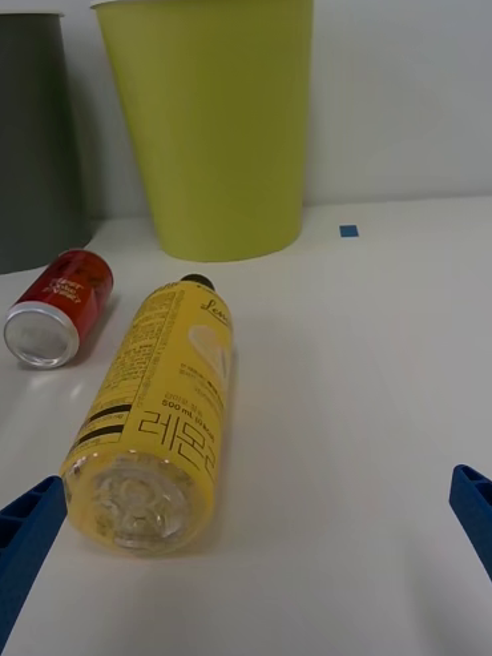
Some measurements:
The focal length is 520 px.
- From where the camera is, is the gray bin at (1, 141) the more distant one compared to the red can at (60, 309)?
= Yes.
